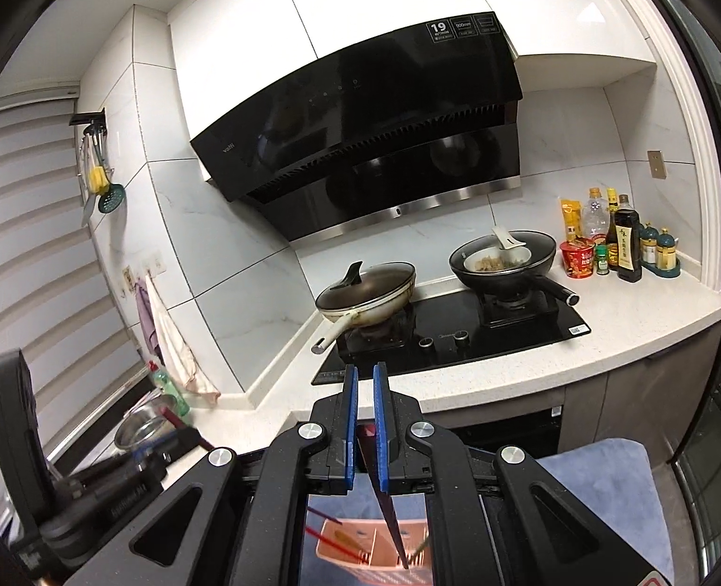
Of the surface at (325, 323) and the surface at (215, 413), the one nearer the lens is the surface at (215, 413).
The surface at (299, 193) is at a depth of 92.1 cm.
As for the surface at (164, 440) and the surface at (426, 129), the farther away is the surface at (426, 129).
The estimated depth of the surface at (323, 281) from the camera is 121.6 cm.
